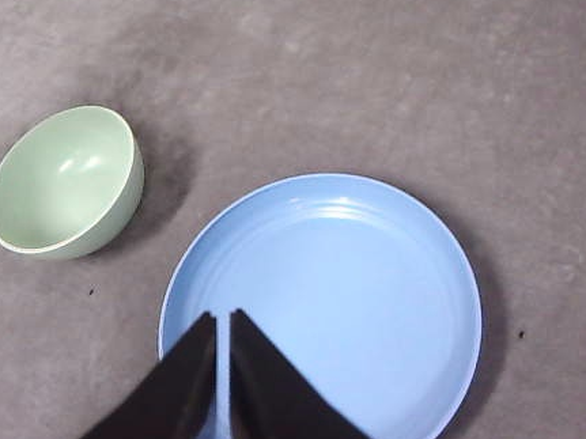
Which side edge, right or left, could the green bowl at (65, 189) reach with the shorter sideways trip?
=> Left
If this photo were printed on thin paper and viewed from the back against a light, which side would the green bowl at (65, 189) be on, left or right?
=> Right
